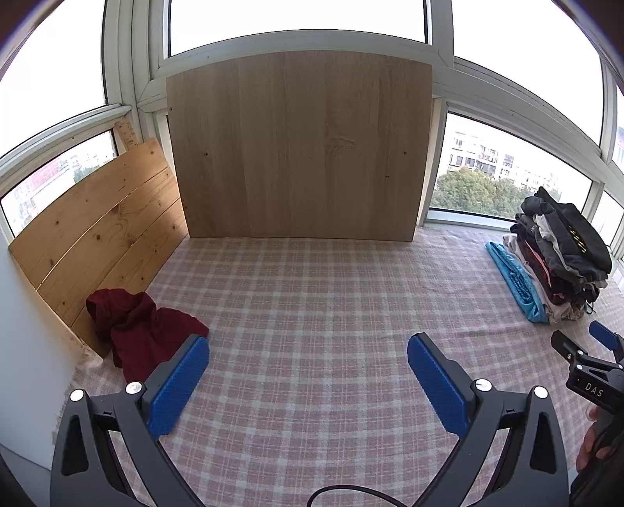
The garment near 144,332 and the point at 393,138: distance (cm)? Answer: 55.7
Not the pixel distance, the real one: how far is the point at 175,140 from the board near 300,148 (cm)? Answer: 28.1
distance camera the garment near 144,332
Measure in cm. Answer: 30.2
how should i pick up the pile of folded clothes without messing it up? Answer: support it from underneath and keep it level so the layers don't slide off.
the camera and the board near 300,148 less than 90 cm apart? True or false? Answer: true
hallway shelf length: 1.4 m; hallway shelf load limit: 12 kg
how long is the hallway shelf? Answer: 1.4 m
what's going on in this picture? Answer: a gripper with blue pads is over a checked cloth, with a crumpled piece of fabric on the left, a stack of folded clothes on the right, and wooden boards leaning against the windows behind.
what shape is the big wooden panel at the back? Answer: roughly rectangular
